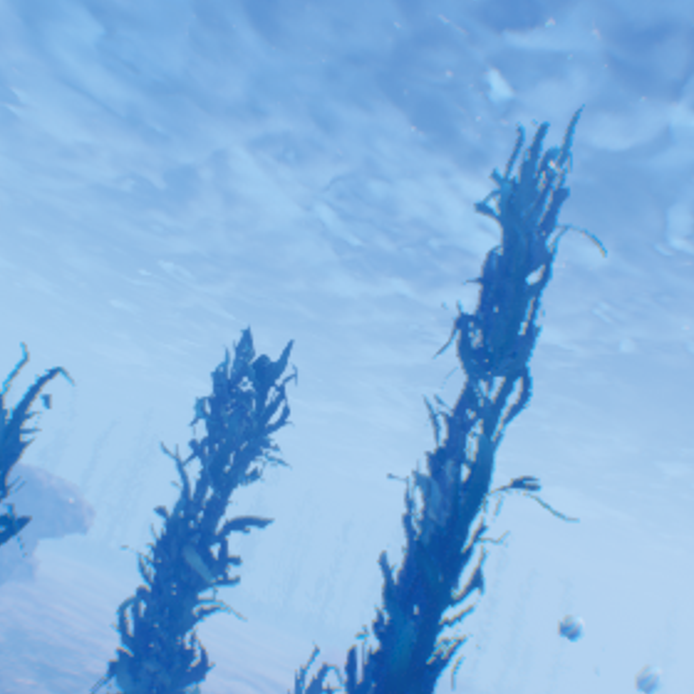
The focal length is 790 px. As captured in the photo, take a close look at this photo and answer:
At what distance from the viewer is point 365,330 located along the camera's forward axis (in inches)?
1285

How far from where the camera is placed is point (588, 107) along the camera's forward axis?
15621 millimetres

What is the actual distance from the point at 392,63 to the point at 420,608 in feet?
38.8

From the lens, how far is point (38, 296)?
152ft

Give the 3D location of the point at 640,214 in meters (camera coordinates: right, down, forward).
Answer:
(6.48, -2.95, 18.52)

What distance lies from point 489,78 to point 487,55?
631mm

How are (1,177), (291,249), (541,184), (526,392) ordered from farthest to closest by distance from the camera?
(1,177) → (291,249) → (541,184) → (526,392)

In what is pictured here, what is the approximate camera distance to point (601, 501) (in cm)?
4946

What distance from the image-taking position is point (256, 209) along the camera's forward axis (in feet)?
81.0

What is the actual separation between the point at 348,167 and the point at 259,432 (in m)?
13.3

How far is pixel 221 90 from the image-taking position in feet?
61.9

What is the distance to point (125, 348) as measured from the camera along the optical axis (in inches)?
2077

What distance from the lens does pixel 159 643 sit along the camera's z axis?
8.21 meters

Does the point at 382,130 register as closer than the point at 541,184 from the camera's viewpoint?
No

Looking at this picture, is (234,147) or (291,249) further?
(291,249)

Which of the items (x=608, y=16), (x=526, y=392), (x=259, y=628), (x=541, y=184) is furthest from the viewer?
(x=259, y=628)

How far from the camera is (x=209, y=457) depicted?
853 centimetres

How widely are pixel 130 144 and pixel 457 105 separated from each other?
10.8 meters

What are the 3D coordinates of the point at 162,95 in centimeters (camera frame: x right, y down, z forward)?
(-476, -635, 1990)

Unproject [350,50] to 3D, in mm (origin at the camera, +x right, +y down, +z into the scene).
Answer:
(-3, -5909, 16077)

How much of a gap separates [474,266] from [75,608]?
48.0ft

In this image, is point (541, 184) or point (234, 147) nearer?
point (541, 184)

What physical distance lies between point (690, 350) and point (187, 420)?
59009 millimetres
